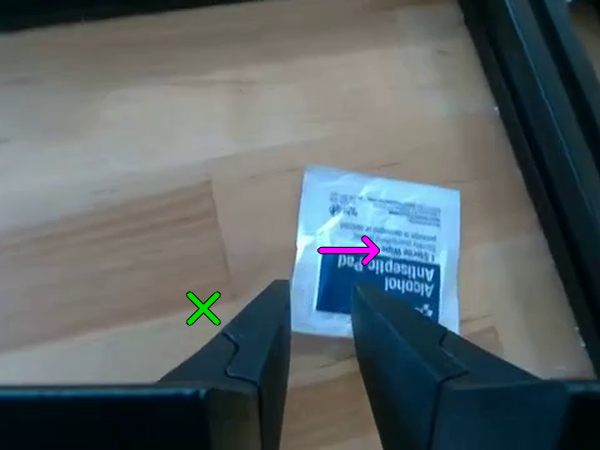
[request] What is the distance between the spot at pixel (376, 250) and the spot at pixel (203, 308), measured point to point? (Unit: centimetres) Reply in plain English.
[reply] 6 centimetres or so.
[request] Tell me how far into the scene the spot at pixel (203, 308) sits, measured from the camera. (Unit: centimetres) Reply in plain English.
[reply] I'd say 12 centimetres.
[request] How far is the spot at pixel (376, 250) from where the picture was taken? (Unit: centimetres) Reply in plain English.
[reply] I'd say 13 centimetres.
